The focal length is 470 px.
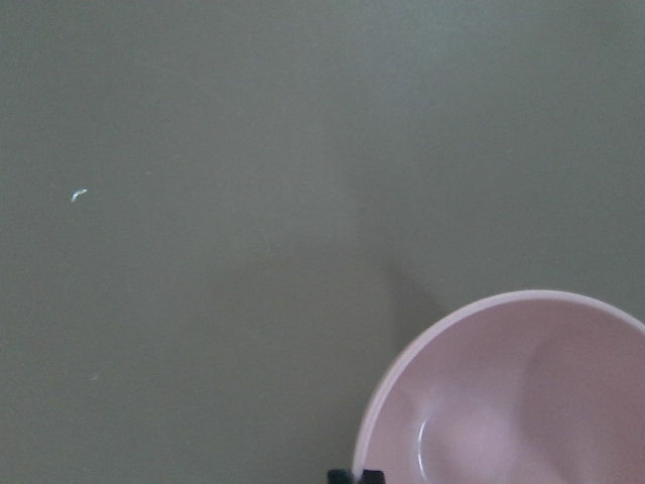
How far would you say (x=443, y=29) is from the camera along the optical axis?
25.3 centimetres

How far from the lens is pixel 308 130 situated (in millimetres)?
236

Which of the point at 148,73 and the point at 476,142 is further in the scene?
the point at 476,142

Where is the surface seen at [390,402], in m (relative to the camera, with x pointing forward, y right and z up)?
(0.198, 0.029, -0.067)

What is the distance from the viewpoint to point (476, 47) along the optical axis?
25.5cm

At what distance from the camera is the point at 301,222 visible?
0.759 ft

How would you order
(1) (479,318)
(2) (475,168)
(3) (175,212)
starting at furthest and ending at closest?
(2) (475,168)
(3) (175,212)
(1) (479,318)

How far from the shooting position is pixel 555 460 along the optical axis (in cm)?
20.8

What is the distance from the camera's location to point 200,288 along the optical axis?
221mm

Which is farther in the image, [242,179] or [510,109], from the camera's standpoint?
[510,109]

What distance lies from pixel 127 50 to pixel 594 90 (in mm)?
252

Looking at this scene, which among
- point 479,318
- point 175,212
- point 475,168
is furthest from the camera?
point 475,168

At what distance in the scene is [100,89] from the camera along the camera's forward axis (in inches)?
8.73

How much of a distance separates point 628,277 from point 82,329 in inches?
11.08

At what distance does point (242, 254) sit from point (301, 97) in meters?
0.085

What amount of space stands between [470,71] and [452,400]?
0.560 feet

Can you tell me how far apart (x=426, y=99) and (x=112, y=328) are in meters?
0.192

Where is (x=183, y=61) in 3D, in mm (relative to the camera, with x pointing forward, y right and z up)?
(229, -68, 90)

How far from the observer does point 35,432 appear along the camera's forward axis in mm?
204

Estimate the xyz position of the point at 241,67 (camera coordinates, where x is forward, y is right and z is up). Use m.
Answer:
(0.234, -0.041, 0.089)

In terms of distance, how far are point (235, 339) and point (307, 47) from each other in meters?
0.150

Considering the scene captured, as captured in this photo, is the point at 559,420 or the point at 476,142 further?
the point at 476,142

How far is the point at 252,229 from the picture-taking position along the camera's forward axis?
0.227 metres
